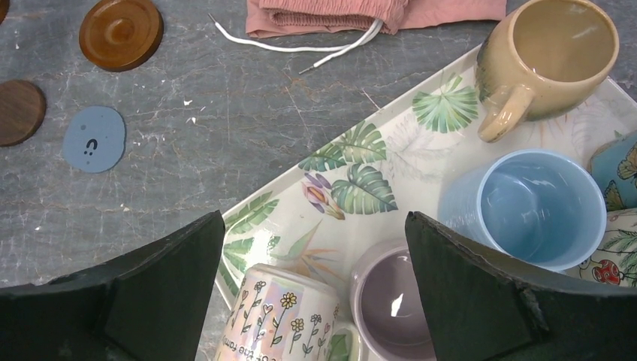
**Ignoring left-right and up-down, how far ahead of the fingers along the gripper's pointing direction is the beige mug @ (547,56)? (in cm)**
Roughly 21.9 centimetres.

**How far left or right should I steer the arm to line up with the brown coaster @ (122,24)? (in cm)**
About 25.0 centimetres left, I think.

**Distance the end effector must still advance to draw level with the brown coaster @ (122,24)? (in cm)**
33.9 centimetres ahead.

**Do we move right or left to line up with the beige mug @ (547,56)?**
Going by the photo, right.

